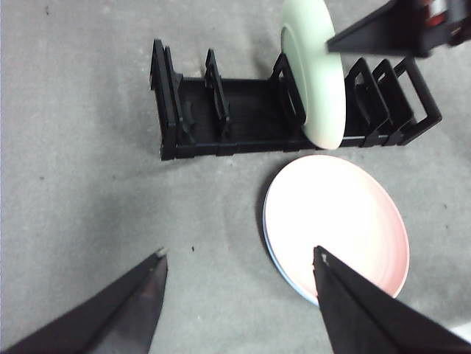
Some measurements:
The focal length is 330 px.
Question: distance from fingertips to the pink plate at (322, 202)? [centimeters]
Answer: 35.2

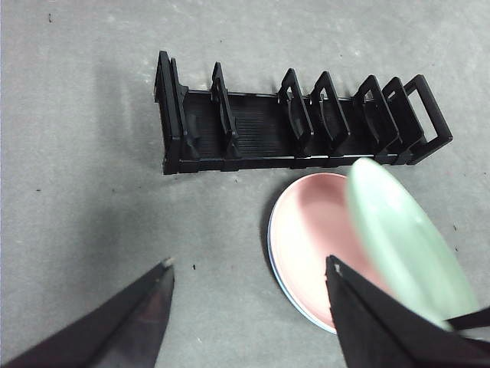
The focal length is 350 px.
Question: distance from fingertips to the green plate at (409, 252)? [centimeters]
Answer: 30.4

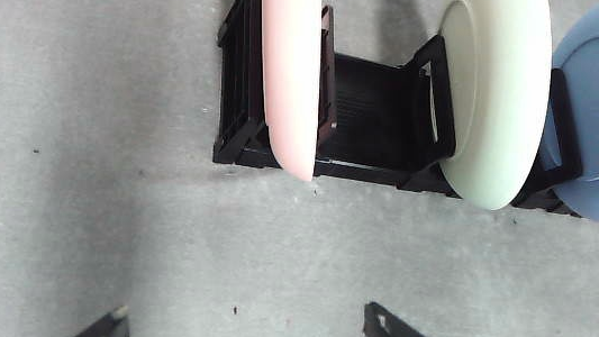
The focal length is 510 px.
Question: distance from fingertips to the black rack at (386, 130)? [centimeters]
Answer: 37.5

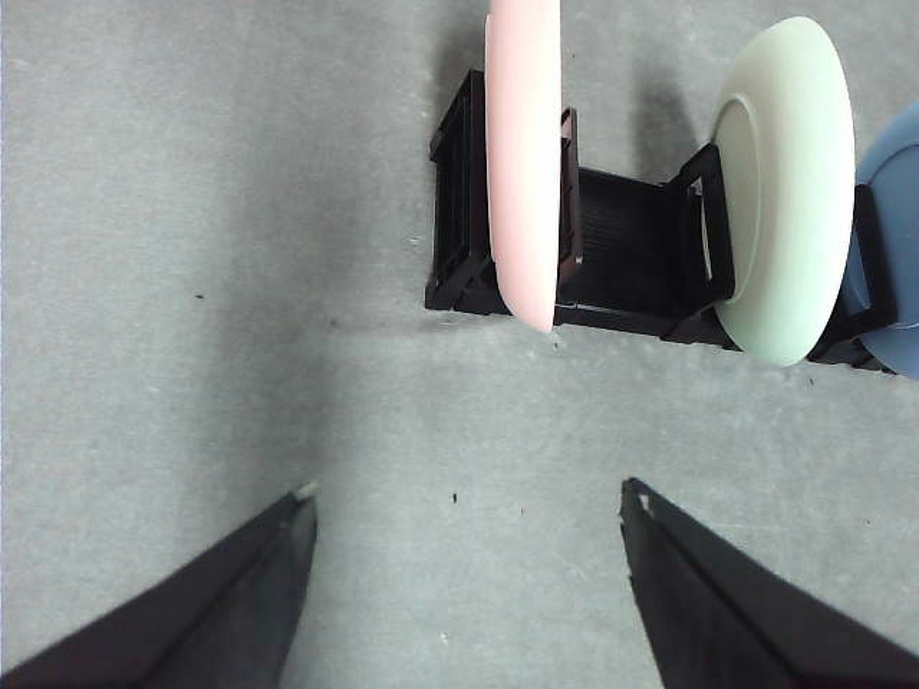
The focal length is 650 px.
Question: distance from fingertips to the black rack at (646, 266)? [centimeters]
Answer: 37.5

